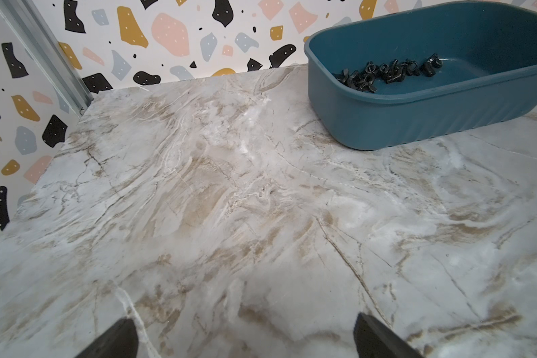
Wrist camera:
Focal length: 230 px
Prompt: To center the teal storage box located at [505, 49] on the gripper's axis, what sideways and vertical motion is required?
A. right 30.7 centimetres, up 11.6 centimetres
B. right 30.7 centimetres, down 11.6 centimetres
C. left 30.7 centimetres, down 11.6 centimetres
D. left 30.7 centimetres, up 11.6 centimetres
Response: A

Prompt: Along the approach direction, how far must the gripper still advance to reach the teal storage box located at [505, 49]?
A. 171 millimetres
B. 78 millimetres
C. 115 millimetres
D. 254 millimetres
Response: D

